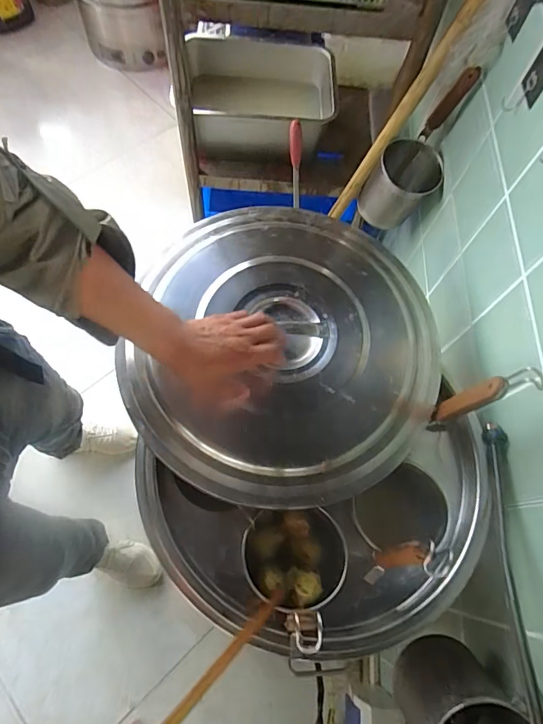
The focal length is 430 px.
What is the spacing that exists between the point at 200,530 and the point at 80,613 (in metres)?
0.900

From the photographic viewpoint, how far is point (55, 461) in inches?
47.92

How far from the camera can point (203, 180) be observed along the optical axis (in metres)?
1.072

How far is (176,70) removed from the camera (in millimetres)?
833

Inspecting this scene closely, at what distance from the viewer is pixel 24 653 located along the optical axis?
44.32 inches

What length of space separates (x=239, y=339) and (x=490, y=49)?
2.024ft

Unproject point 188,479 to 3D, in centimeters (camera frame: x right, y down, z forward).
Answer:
(-10.7, 15.0, 55.8)

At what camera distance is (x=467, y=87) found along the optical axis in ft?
2.429

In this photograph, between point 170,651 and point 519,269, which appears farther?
point 170,651

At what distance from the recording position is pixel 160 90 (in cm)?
178.5

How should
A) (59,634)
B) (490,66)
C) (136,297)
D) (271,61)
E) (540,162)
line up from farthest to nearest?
(59,634) > (271,61) > (490,66) > (540,162) > (136,297)

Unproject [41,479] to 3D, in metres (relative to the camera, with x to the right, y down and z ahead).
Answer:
(-0.635, 0.321, 1.185)

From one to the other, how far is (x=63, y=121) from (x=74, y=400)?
1740 millimetres

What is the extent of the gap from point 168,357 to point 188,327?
41mm

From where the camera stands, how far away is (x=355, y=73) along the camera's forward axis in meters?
1.115

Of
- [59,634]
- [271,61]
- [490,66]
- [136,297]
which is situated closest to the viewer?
[136,297]

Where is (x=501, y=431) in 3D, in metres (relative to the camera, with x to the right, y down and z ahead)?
(0.321, 0.095, 0.615)

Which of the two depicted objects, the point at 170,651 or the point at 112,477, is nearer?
the point at 170,651

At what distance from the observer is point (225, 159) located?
106.3 cm

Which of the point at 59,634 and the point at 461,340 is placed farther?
the point at 59,634

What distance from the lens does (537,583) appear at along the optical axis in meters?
0.545

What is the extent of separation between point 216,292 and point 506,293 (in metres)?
0.425

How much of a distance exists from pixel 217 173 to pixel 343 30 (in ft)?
1.449
